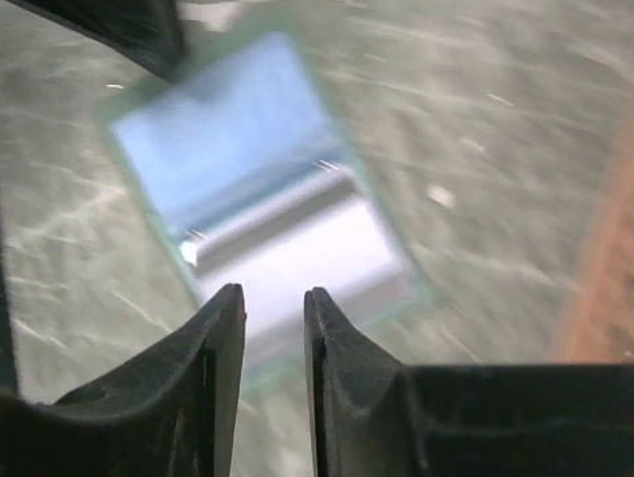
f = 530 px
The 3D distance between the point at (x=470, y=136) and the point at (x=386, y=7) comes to 8cm.
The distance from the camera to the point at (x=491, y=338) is 25cm.
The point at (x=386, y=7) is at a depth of 26cm.
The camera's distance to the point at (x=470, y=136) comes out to 26cm.
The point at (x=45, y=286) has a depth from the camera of 26cm.
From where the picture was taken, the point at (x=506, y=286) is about 25cm away.
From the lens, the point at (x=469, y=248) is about 25cm away.
